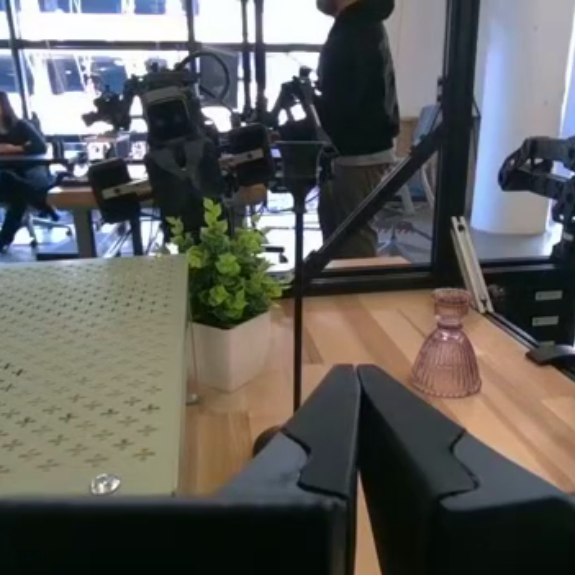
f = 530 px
> For alignment with the plant, what lateral step should the arm take?
[A] 0.077 m to the left
[B] 0.077 m to the right
A
> The plant: how far in front of the fingers, along the direction the hand points?
[A] 0.175 m
[B] 0.681 m
[C] 0.345 m
C
